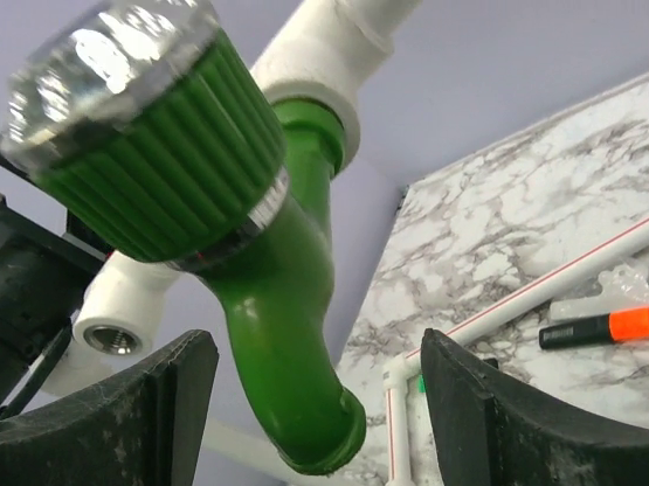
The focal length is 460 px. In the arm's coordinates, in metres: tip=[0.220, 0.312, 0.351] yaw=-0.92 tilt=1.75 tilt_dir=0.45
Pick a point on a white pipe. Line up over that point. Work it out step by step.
White pipe: pixel (333, 43)
Where the gripper would land: below the picture
Error right in the picture ≈ 0.065 m
Error up in the picture ≈ 0.046 m
Picture right, in the arm's axes = (cos(yaw), sin(yaw)) = (cos(-0.92), sin(-0.92)) = (0.606, -0.796)
Picture up, in the arm's axes = (-sin(yaw), cos(yaw)) = (0.796, 0.606)
Move = error right × picture right + error up × picture up = 0.065 × (0.606, -0.796) + 0.046 × (0.796, 0.606) = (0.076, -0.024) m
Goal = tip + move = (0.220, 0.312) + (0.076, -0.024) = (0.296, 0.288) m
Length of the move = √(0.076² + (-0.024)²) = 0.080 m
Lined up before moving (within 0.02 m)? 0.080 ≥ 0.02, so no
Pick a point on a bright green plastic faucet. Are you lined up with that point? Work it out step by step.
Bright green plastic faucet: pixel (140, 123)
Where the gripper would land: below the picture
Error right in the picture ≈ 0.051 m
Error up in the picture ≈ -0.054 m, ignoring height (the point only appears above the landing spot because of the viewpoint)
Picture right, in the arm's axes = (cos(yaw), sin(yaw)) = (cos(-0.92), sin(-0.92)) = (0.606, -0.796)
Picture up, in the arm's axes = (-sin(yaw), cos(yaw)) = (0.796, 0.606)
Move = error right × picture right + error up × picture up = 0.051 × (0.606, -0.796) + (-0.054) × (0.796, 0.606) = (-0.012, -0.073) m
Goal = tip + move = (0.220, 0.312) + (-0.012, -0.073) = (0.208, 0.239) m
Length of the move = √((-0.012)² + (-0.073)²) = 0.074 m
Lined up (within 0.02 m)? 0.074 ≥ 0.02, so no
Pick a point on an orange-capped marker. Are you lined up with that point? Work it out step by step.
Orange-capped marker: pixel (635, 324)
Where the gripper would land: below the picture
Error right in the picture ≈ 0.065 m
Error up in the picture ≈ 0.197 m
Picture right, in the arm's axes = (cos(yaw), sin(yaw)) = (cos(-0.92), sin(-0.92)) = (0.606, -0.796)
Picture up, in the arm's axes = (-sin(yaw), cos(yaw)) = (0.796, 0.606)
Move = error right × picture right + error up × picture up = 0.065 × (0.606, -0.796) + 0.197 × (0.796, 0.606) = (0.196, 0.068) m
Goal = tip + move = (0.220, 0.312) + (0.196, 0.068) = (0.416, 0.380) m
Length of the move = √(0.196² + 0.068²) = 0.207 m
Lined up (within 0.02 m)? 0.207 ≥ 0.02, so no
